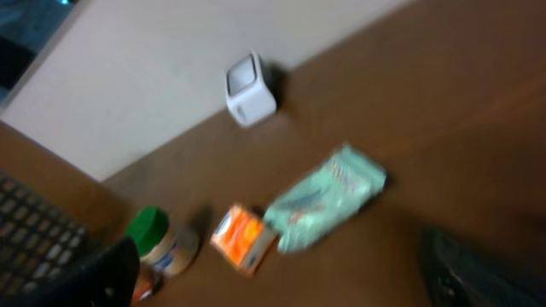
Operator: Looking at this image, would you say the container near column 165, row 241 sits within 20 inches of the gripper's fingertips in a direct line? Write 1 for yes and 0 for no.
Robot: 1
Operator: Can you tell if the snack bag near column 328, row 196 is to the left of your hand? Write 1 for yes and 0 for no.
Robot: 0
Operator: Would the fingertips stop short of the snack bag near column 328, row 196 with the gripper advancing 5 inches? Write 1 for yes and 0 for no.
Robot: 1
